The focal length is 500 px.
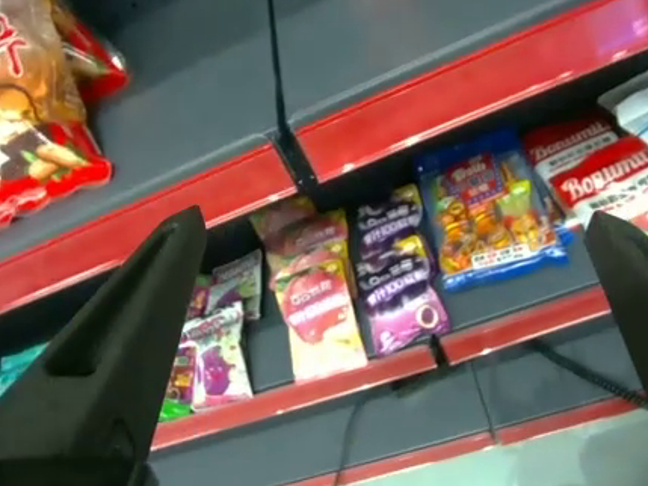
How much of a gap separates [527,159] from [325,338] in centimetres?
39.4

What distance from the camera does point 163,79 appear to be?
0.464 metres

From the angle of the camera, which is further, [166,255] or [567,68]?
[567,68]

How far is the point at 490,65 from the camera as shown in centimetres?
30.3

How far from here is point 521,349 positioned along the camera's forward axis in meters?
0.955

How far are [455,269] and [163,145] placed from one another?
405 millimetres

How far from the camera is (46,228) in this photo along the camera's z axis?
0.412m

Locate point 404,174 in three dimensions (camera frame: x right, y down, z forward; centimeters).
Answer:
(12.8, -10.6, 77.6)

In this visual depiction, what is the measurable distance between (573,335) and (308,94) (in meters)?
0.813

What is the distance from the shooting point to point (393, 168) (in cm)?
77.4

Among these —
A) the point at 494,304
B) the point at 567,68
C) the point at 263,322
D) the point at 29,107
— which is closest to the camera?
the point at 567,68

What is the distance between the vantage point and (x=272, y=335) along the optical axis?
0.760 meters

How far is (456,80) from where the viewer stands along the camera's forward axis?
0.309 m

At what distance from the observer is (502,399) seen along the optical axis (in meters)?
0.931

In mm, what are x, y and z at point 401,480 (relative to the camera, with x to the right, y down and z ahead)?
(160, 490, 1004)

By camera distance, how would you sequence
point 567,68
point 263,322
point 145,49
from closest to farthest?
point 567,68 < point 145,49 < point 263,322

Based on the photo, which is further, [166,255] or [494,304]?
[494,304]

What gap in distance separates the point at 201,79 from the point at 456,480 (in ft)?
2.897

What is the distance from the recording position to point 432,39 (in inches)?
12.57

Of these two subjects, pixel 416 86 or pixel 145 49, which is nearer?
pixel 416 86

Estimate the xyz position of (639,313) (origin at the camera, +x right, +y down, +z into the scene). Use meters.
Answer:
(0.065, 0.014, 0.097)

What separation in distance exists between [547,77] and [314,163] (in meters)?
0.160

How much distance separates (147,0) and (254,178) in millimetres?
322
